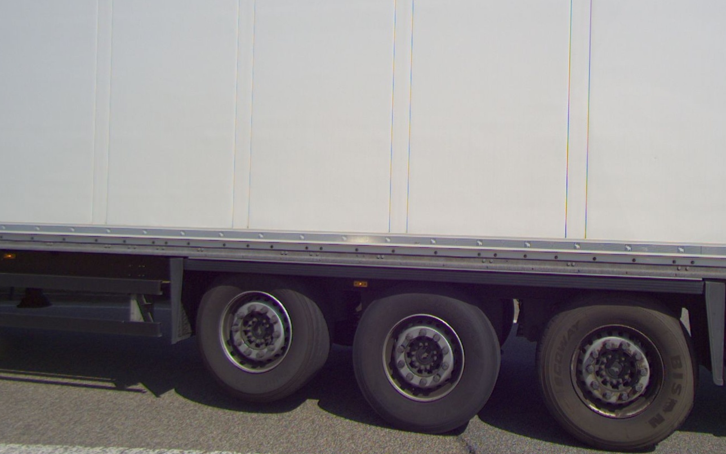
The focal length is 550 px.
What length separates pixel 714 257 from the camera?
11.4 ft

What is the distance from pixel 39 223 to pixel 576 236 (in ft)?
14.0

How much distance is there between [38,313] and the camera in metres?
8.41

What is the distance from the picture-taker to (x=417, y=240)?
3844 mm

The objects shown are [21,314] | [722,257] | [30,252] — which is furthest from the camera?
[21,314]

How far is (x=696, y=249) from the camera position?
3.21m

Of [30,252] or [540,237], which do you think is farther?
[30,252]

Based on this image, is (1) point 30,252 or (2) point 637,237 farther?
(1) point 30,252

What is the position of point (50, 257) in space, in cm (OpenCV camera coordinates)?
(-277, 25, 538)

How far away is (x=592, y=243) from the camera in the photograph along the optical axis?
342 cm

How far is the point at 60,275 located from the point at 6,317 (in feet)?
8.54

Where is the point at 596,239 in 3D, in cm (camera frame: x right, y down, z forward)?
(151, 8, 342)

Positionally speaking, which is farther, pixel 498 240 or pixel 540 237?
pixel 540 237

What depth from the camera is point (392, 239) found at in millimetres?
3881

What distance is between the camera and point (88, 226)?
4.75m

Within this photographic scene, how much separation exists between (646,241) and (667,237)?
1.36 feet

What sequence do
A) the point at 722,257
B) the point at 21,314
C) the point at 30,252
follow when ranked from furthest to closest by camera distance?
the point at 21,314 > the point at 30,252 > the point at 722,257

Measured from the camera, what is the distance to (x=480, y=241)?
368 centimetres

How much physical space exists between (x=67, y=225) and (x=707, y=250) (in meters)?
4.77

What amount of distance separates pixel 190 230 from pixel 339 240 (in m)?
1.15

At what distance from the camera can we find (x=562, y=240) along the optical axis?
3.80m

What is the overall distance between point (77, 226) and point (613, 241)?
13.5 ft

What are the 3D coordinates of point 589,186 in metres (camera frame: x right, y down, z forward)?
(1.60, -0.27, 3.75)
